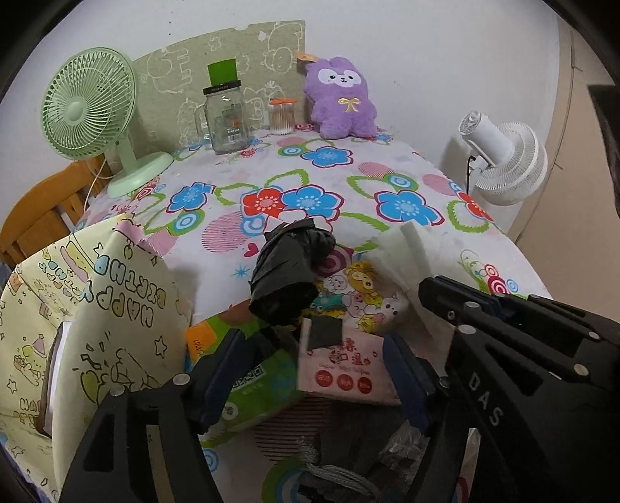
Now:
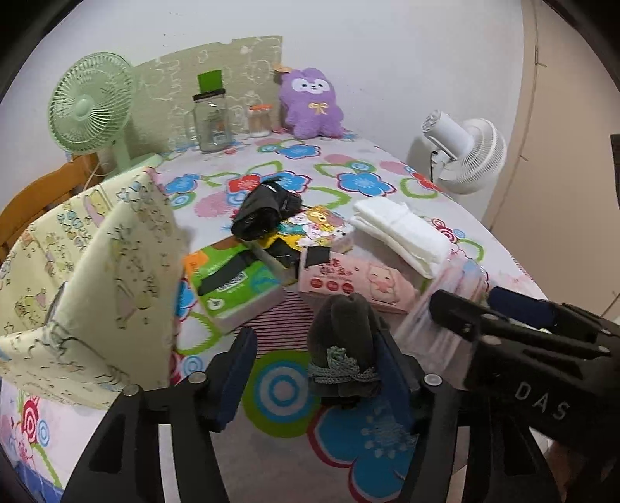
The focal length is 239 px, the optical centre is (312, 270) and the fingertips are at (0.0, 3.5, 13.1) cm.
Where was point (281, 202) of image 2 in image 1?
[313, 257]
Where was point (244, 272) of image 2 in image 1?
[262, 366]
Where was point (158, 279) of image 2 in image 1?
[153, 372]
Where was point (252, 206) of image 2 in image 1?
[279, 276]
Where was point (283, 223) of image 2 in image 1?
[318, 294]
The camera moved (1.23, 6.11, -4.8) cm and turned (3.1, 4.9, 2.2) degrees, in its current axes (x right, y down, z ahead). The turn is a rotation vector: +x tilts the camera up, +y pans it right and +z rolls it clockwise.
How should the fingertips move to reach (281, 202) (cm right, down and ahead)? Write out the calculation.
Same point in image 1: (313, 257)
Lens distortion: small
Corrected for the turn = (313, 257) rotated by (-3.1, -4.9, -2.2) degrees = (292, 270)
Disparity in y = 270 − 202 = 68 px
Pixels from centre = 270 − 270 = 0 px
Depth = (focal length × move down − pixels from centre × move ahead) / disparity = (239 × 6.11 − 0 × (-4.8)) / 68 = (1460.29 − 0) / 68 = 1460.29 / 68 = 21.5 cm
Right of the camera ≈ -2.9 cm
Down from the camera ≈ -6.3 cm
From the fingertips = (right, down, depth) − fingertips = (-2.9, -6.3, 21.5) − (0.0, 3.5, 13.1) = (-2.9, -9.8, 8.4) cm
Between the fingers? no
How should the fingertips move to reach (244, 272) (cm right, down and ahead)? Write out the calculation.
Same point in image 1: (262, 366)
Lens distortion: small
Corrected for the turn = (262, 366) rotated by (-3.1, -4.9, -2.2) degrees = (243, 386)
Disparity in y = 386 − 272 = 114 px
Pixels from centre = 386 − 270 = 116 px
Depth = (focal length × move down − pixels from centre × move ahead) / disparity = (239 × 6.11 − 116 × (-4.8)) / 114 = (1460.29 − (-556.8)) / 114 = 2017.09 / 114 = 17.7 cm
Right of the camera ≈ -5.2 cm
Down from the camera ≈ 0.2 cm
From the fingertips = (right, down, depth) − fingertips = (-5.2, 0.2, 17.7) − (0.0, 3.5, 13.1) = (-5.2, -3.3, 4.6) cm
Between the fingers? no
